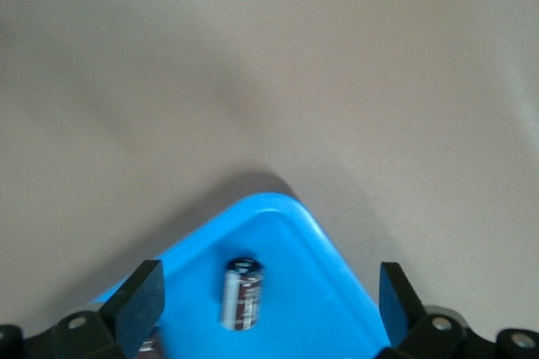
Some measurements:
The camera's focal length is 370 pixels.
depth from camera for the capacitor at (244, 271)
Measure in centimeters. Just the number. 28.6
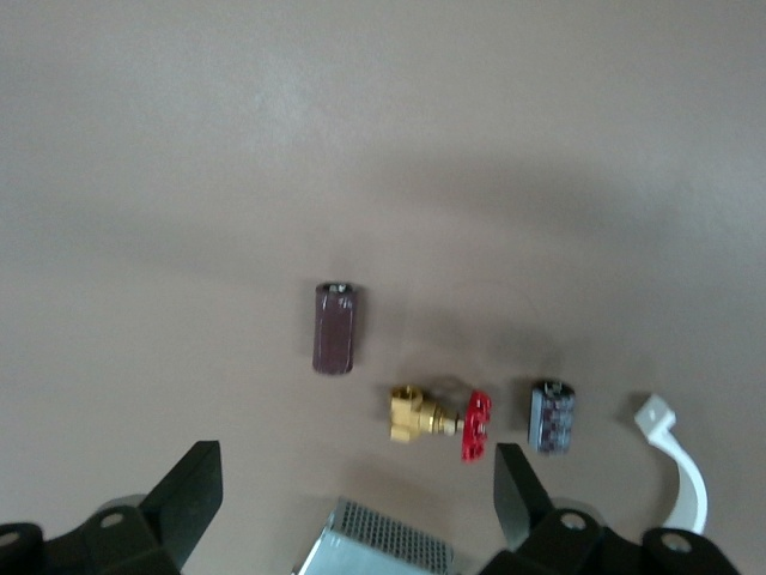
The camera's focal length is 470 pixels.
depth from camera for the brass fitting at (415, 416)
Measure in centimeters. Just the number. 33.7
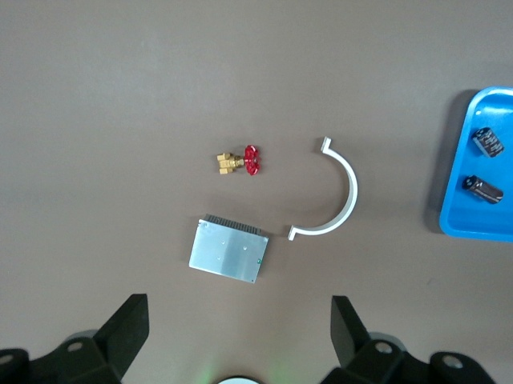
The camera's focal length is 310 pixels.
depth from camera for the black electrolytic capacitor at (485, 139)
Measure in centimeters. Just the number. 52.6
